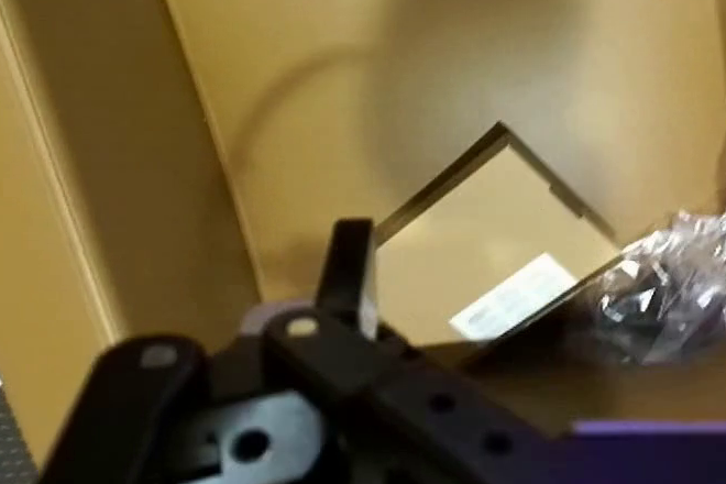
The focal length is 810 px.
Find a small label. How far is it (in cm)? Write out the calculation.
Position in the image: (538, 282)
Edges: (464, 336), (562, 266)
Apparent size = sqrt((562 - 464)^2 + (336 - 266)^2) = 120 px
Actual size ≈ 12.4 cm
Depth = focal length * actual size / apparent size = 810 * 12.4 / 120 = 83.7 cm
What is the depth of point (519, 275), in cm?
79.6
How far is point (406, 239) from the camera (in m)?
0.788
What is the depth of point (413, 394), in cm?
9.3
